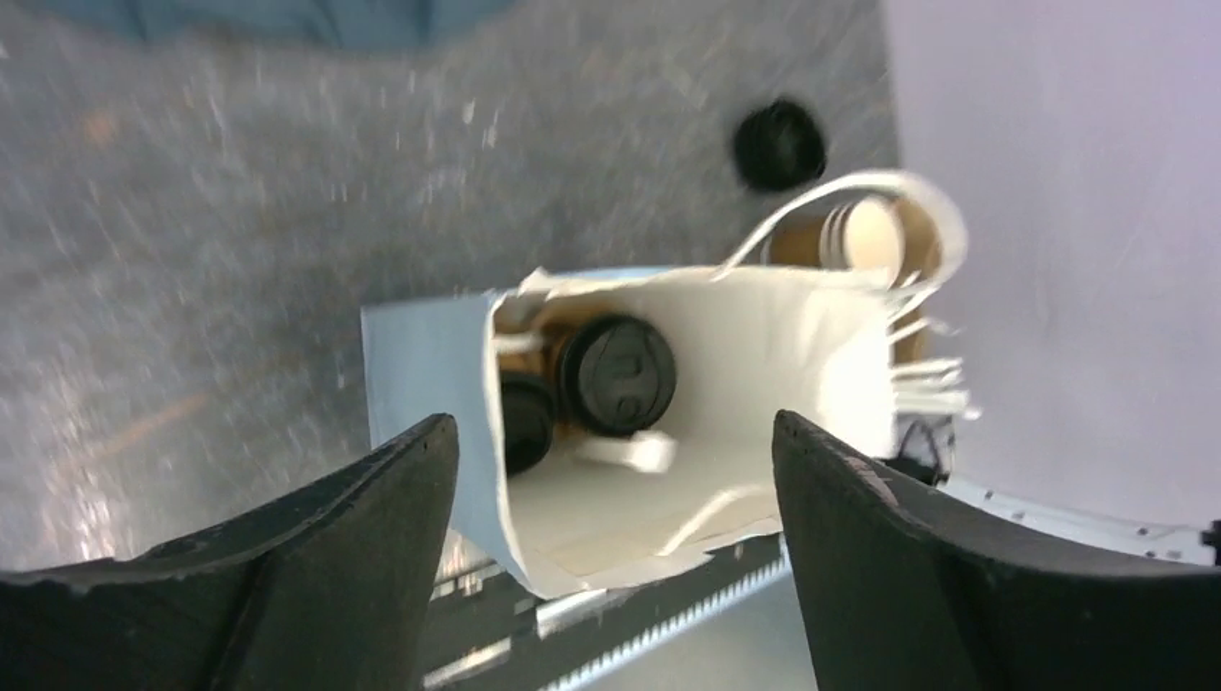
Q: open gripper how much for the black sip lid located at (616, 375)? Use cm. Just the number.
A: 8.2
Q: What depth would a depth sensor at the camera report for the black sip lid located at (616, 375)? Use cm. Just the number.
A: 42.3
